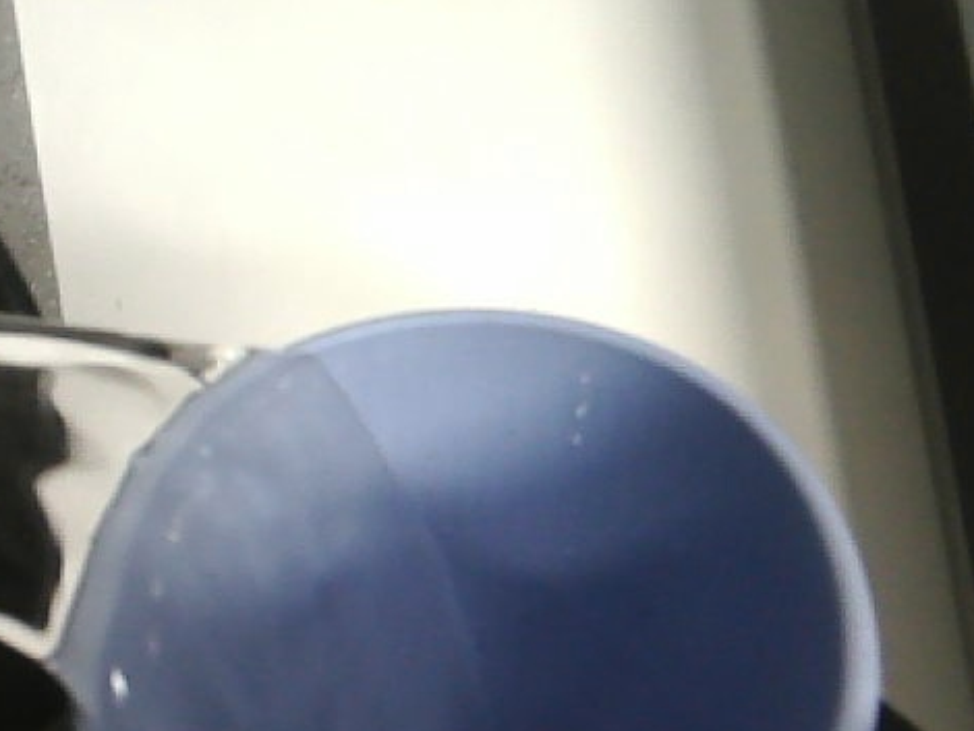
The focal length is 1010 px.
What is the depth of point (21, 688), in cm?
18.6
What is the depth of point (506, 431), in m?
0.128
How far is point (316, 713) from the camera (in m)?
0.128
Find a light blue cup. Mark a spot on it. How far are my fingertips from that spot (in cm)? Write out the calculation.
Where the fingertips would meet: pixel (484, 729), depth ≈ 11.7 cm
Light blue cup: pixel (467, 663), depth ≈ 14.9 cm
Ahead = object depth - fingertip depth = 14.9 - 11.7 = 3.2 cm
Right of the fingertips ≈ -0.2 cm
Down from the fingertips ≈ -0.1 cm
Straight-line distance = √(ahead² + right² + down²) = √(3.2² + (-0.2)² + (-0.1)²) = 3.2 cm
